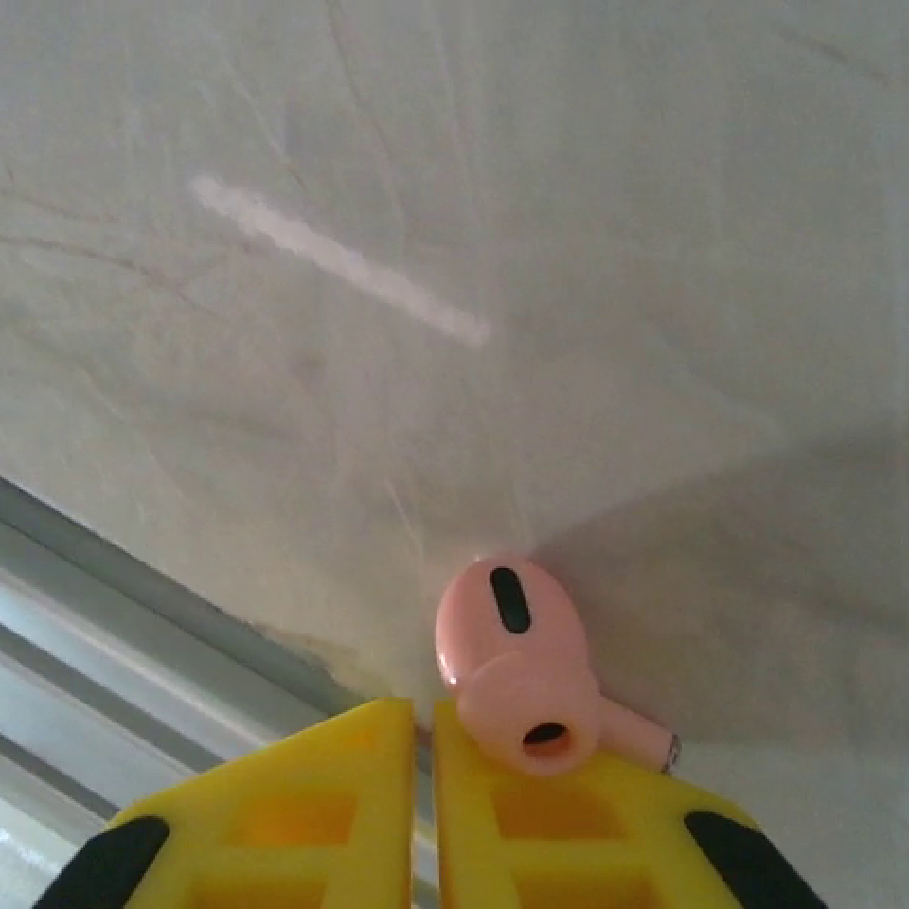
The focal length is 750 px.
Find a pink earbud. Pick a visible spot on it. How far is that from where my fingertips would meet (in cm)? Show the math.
Where the fingertips would meet: at (421, 737), depth ≈ 9.3 cm
Pink earbud: at (514, 654), depth ≈ 6.9 cm
Forward = object depth − fingertip depth = 6.9 − 9.3 = -2.4 cm
Right of the fingertips ≈ 0.8 cm
Down from the fingertips ≈ -1.7 cm
Distance = √(forward² + right² + down²) = √((-2.4)² + 0.8² + (-1.7)²) = 3.0 cm
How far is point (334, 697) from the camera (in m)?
0.102
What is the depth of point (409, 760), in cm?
7.6
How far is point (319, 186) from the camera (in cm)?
6.9
